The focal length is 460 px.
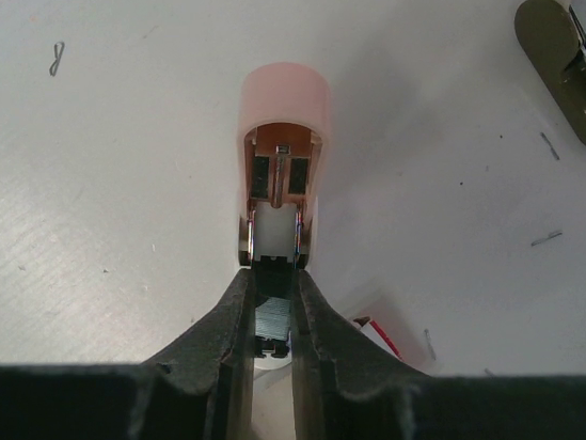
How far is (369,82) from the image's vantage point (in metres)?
0.170

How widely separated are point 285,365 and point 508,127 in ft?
0.403

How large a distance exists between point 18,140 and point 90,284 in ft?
0.193

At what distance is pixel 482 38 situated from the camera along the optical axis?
0.560 feet

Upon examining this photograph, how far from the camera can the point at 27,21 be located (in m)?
0.162

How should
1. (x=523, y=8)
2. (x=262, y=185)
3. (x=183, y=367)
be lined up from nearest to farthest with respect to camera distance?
(x=183, y=367)
(x=262, y=185)
(x=523, y=8)

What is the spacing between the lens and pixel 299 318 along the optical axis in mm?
105

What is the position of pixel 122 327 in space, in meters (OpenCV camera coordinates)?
(-0.065, 0.041, 0.171)

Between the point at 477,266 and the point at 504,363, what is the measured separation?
4.0cm

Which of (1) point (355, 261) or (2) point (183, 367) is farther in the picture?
(1) point (355, 261)

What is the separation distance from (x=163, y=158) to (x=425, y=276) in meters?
0.107

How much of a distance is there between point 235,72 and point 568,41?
112mm

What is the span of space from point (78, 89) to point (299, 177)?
0.097m

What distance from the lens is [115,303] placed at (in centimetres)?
17.0

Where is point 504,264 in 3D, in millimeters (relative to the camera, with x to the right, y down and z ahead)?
(81, 17, 177)

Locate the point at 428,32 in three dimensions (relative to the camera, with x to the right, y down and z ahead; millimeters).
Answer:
(49, -68, 170)

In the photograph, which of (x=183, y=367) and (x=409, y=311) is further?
(x=409, y=311)

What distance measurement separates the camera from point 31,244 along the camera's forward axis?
167 mm

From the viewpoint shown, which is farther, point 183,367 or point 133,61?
point 133,61

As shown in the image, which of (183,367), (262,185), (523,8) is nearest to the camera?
(183,367)

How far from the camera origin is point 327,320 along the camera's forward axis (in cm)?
9.9

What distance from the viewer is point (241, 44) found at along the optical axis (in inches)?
6.56

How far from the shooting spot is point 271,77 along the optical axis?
103mm
